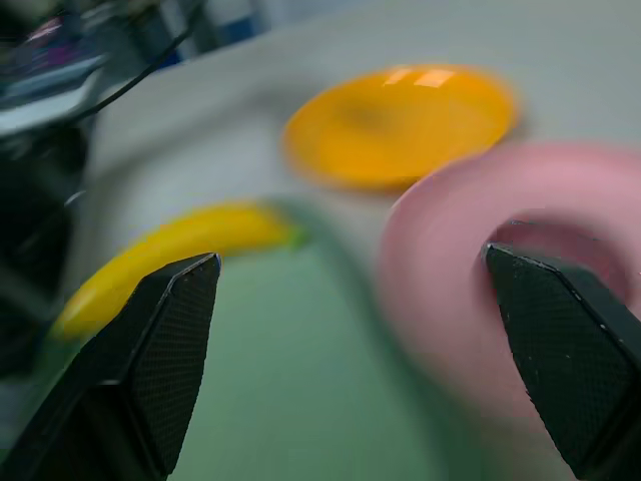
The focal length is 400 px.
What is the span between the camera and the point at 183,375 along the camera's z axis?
2.94 inches

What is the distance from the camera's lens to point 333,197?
0.31 m

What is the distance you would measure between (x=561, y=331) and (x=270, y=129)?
388mm

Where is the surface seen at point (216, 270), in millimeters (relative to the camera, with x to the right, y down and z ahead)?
(-25, 8, 100)

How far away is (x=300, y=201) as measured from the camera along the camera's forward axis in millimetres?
318

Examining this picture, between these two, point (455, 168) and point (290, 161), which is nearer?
point (455, 168)

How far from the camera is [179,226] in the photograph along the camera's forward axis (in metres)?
0.27

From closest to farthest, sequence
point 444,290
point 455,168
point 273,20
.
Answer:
point 444,290, point 455,168, point 273,20

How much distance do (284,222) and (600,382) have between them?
0.23m

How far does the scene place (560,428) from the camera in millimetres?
72

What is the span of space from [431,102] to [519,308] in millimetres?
344

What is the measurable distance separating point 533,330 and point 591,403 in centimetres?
1.9

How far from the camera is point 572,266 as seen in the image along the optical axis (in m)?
0.08

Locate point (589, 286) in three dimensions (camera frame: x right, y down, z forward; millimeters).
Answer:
(49, 8, 70)

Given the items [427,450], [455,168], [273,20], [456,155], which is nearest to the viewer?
[427,450]

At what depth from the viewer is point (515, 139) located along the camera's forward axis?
0.32 meters

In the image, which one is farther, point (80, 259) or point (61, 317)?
point (80, 259)

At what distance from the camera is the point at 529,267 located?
82 millimetres

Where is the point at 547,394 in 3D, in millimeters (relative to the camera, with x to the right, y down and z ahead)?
(45, 30, 76)

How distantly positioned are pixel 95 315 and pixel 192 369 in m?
0.20

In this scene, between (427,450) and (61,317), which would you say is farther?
(61,317)

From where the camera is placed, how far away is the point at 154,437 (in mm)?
63

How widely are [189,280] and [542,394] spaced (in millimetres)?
74
